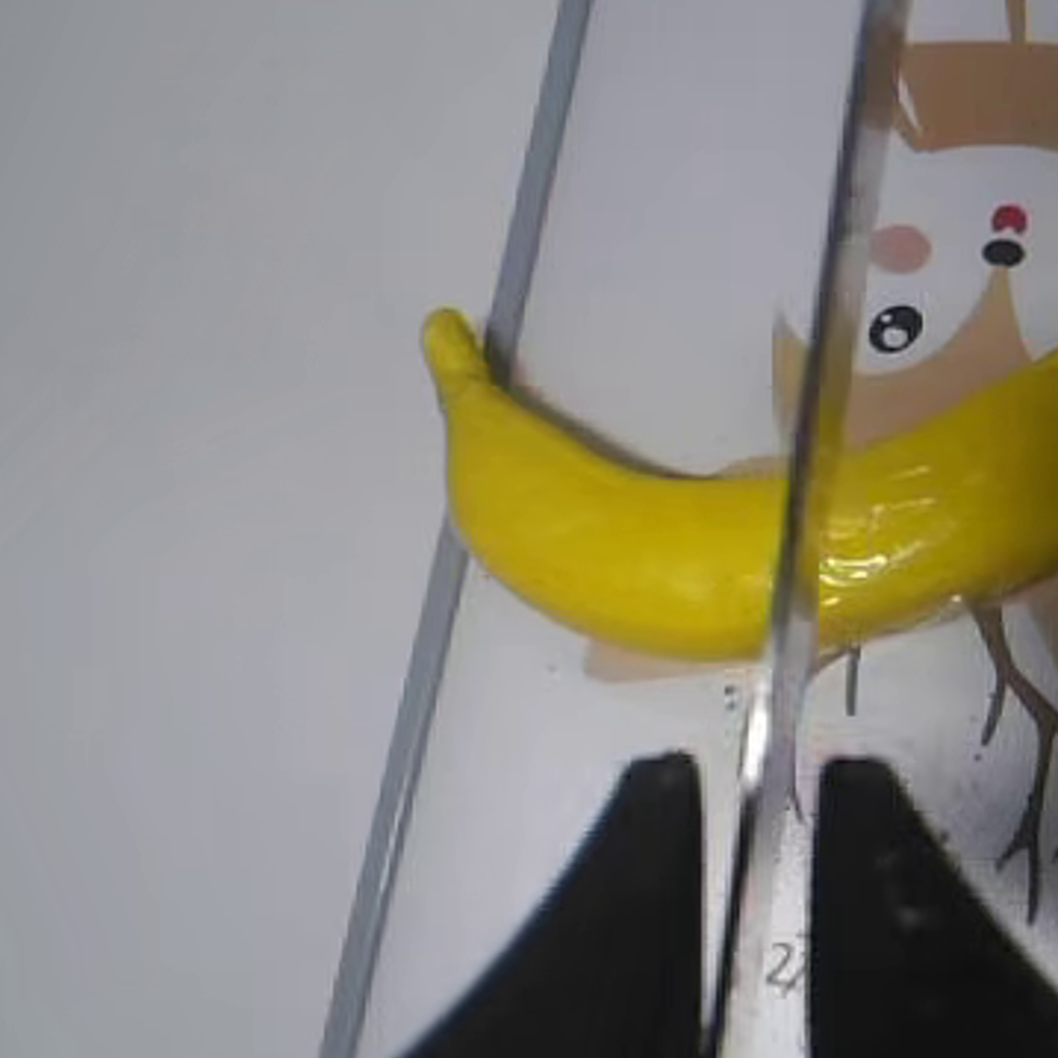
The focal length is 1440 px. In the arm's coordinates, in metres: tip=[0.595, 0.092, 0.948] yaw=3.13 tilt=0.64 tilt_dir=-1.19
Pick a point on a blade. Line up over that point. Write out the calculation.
Blade: pixel (859, 116)
Where the gripper would land: (986, 848)
Error right in the image ≈ -0.022 m
Error up in the image ≈ 0.152 m
Image right, in the arm's axes = (cos(yaw), sin(yaw)) = (cos(3.13), sin(3.13)) = (-1.000, 0.012)
Image up, in the arm's axes = (-sin(yaw), cos(yaw)) = (-0.012, -1.000)
Move = error right * image right + error up * image up = -0.022 * (-1.000, 0.012) + 0.152 * (-0.012, -1.000) = (0.020, -0.152) m
Target = tip + move = (0.595, 0.092) + (0.020, -0.152) = (0.615, -0.060) m
Distance to move = sqrt(0.020^2 + (-0.152)^2) = 0.153 m
Lined up before moving (within 0.02 m)? 0.153 >= 0.02, so no
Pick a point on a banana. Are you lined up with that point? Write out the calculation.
Banana: pixel (1021, 455)
Where the gripper would land: (986, 848)
Error right in the image ≈ 0.012 m
Error up in the image ≈ 0.067 m
Image right, in the arm's axes = (cos(yaw), sin(yaw)) = (cos(3.13), sin(3.13)) = (-1.000, 0.012)
Image up, in the arm's axes = (-sin(yaw), cos(yaw)) = (-0.012, -1.000)
Move = error right * image right + error up * image up = 0.012 * (-1.000, 0.012) + 0.067 * (-0.012, -1.000) = (-0.013, -0.067) m
Target = tip + move = (0.595, 0.092) + (-0.013, -0.067) = (0.582, 0.025) m
Distance to move = sqrt((-0.013)^2 + (-0.067)^2) = 0.068 m
Lined up (within 0.02 m)? 0.068 >= 0.02, so no
